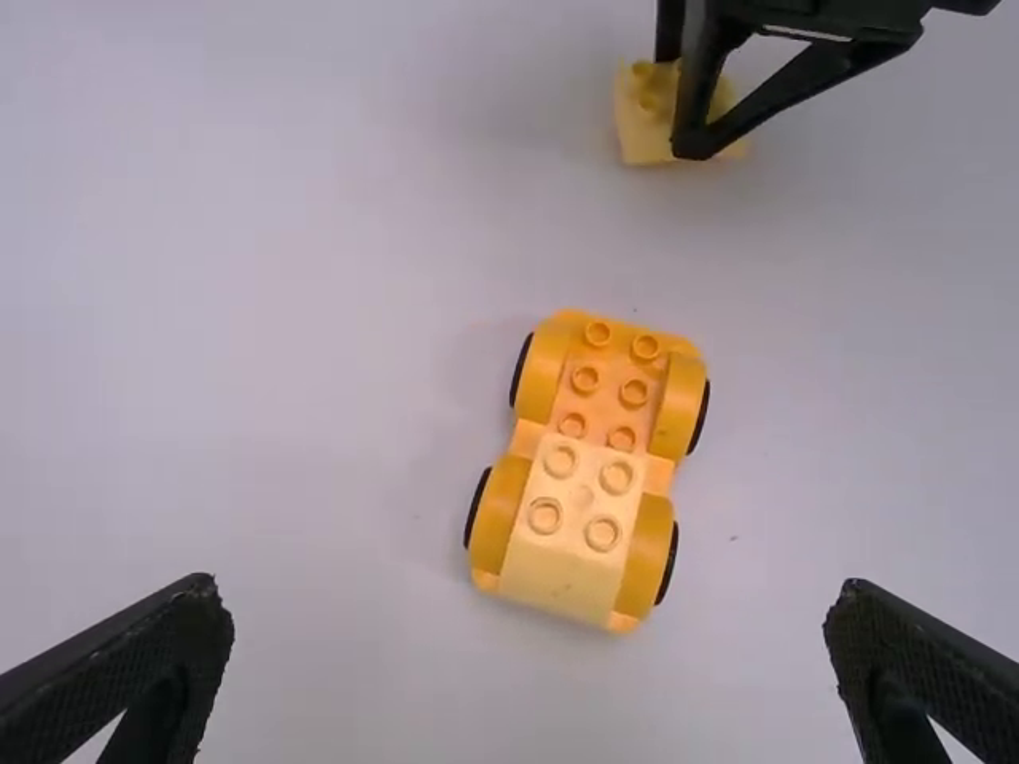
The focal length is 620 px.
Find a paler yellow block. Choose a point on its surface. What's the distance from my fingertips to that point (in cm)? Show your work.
Where the fingertips would meet: at (526, 613), depth ~ 9.5 cm
Paler yellow block: at (570, 534), depth ~ 16.9 cm
Forward = object depth - fingertip depth = 16.9 - 9.5 = 7.4 cm
Right of the fingertips ~ 1.2 cm
Down from the fingertips ~ 0.5 cm
Straight-line distance = sqrt(forward**2 + right**2 + down**2) = sqrt(7.4**2 + 1.2**2 + 0.5**2) = 7.5 cm
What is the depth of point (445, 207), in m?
0.248
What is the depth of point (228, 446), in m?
0.217
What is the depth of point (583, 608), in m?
0.171
